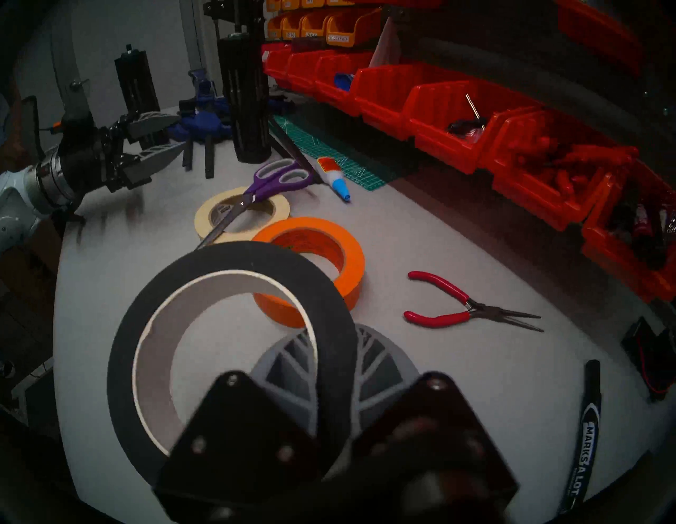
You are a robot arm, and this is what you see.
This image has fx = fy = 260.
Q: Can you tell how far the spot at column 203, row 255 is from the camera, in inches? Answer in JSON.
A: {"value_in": 4.7}
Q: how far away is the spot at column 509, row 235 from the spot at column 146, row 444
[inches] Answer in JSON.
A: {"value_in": 16.3}
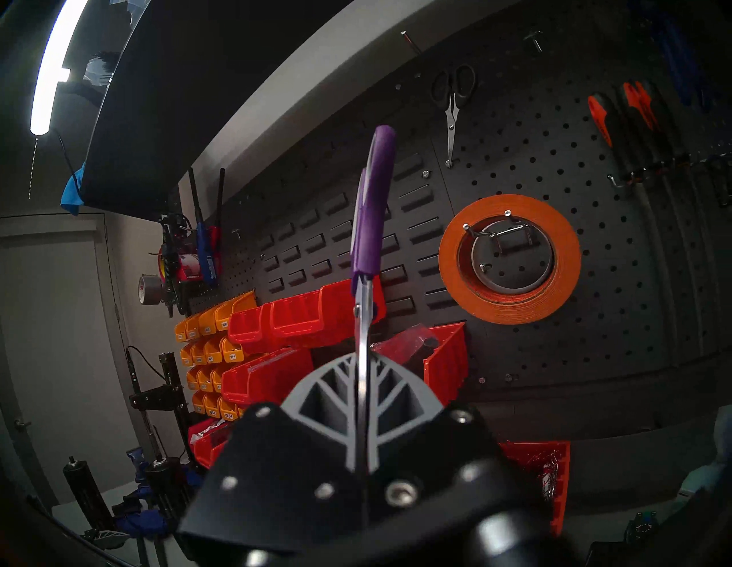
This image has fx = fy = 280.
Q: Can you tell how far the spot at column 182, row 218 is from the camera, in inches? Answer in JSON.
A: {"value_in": 37.7}
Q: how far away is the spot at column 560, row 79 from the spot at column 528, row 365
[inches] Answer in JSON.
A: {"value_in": 14.3}
